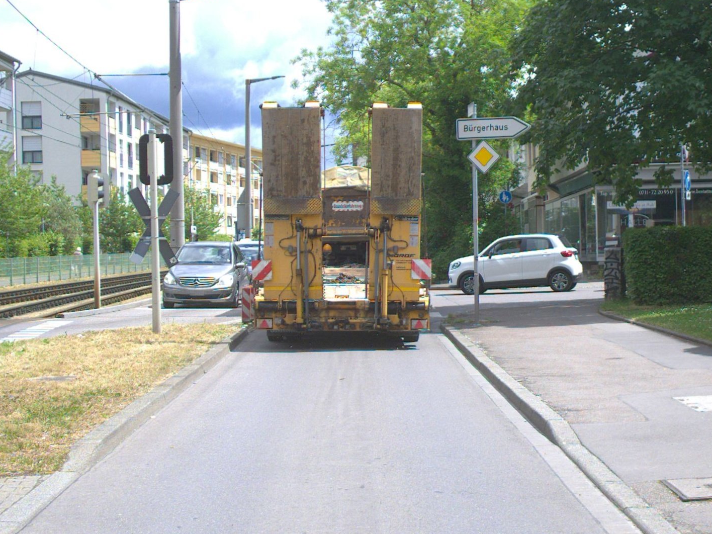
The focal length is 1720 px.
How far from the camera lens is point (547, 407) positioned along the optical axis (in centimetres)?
1485

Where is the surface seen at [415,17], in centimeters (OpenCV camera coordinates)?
(194, -808, 5617)

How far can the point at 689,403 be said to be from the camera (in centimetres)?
1469

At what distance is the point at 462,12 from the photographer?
60.9 meters

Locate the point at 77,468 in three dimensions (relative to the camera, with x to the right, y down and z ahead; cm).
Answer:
(-185, 133, 1142)

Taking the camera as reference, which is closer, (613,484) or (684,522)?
(684,522)

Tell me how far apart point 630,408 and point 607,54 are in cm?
2198

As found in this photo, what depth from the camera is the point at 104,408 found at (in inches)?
594

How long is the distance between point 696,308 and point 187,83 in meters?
31.9

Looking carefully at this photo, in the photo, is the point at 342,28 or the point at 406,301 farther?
the point at 342,28

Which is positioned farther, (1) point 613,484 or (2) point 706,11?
(2) point 706,11

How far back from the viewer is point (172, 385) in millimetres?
17117

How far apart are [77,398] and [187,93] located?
41416 mm

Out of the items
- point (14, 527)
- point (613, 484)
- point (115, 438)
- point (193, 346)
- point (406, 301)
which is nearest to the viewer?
point (14, 527)

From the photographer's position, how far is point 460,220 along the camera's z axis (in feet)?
193

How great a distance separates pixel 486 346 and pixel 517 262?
906 inches

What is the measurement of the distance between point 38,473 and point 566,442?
410 cm

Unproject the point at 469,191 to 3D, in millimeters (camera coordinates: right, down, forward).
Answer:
(3906, -2561, 58956)

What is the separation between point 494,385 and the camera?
18.3 metres

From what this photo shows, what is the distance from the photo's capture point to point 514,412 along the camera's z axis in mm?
15452

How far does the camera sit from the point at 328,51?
60.2 m

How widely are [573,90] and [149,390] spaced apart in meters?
16.4

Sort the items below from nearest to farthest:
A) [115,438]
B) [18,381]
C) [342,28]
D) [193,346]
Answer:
[115,438], [18,381], [193,346], [342,28]
